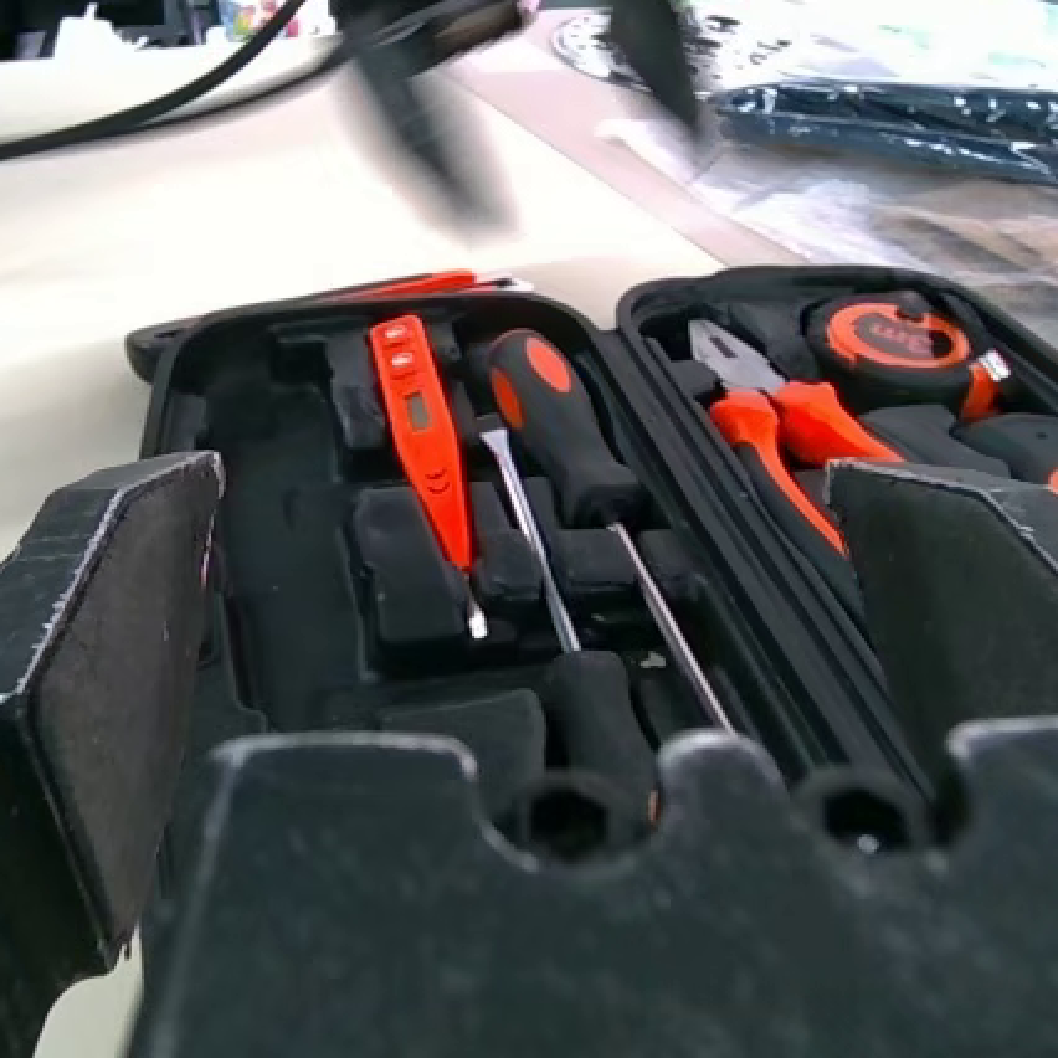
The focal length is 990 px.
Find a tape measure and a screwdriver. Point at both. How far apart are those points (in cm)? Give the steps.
Tape measure: at (882, 348), depth: about 32.4 cm
Screwdriver: at (540, 398), depth: about 28.8 cm
Difference across the image: about 11.6 cm
Depth difference = 32.4 - 28.8 = 3.6 cm
Distance = sqrt(difference across the image^2 + depth difference^2) = sqrt(11.6^2 + 3.6^2) = 12.1 cm
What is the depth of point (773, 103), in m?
0.52
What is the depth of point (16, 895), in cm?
6.1
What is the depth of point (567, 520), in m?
0.26
